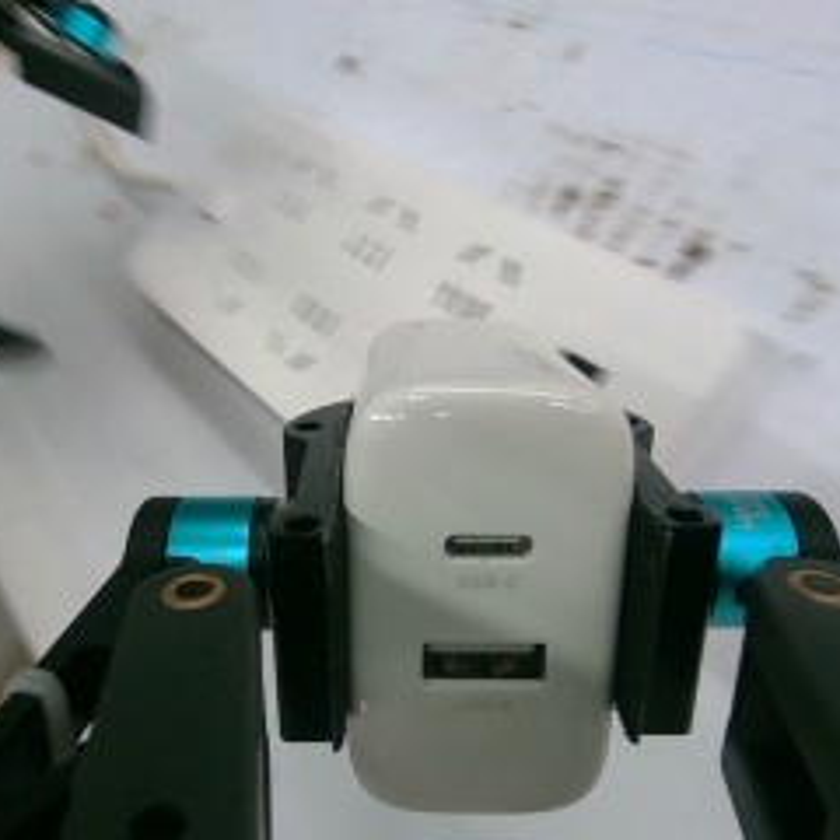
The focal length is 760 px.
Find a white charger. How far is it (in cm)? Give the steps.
Pixel: (488, 442)
Edges: (351, 567), (621, 567)
Apparent size = 621 - 351 = 270 px
True size ≈ 2.9 cm
Distance from the camera = focal length * true size / apparent size = 760 * 2.9 / 270 = 8.2 cm
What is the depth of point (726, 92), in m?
0.225
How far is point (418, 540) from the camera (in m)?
0.080
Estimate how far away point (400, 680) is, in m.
0.084
